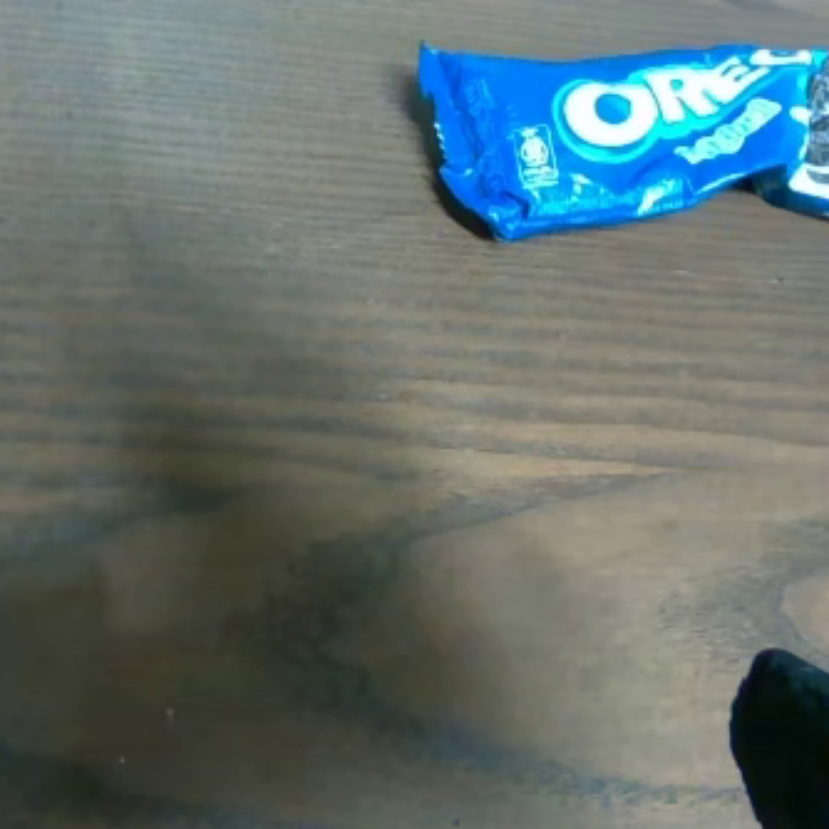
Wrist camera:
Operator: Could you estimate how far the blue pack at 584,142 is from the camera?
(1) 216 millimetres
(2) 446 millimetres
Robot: (1) 216 millimetres
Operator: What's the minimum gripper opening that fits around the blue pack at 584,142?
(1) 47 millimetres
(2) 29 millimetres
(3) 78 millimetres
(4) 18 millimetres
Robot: (1) 47 millimetres
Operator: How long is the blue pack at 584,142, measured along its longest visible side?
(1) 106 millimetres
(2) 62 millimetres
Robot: (1) 106 millimetres
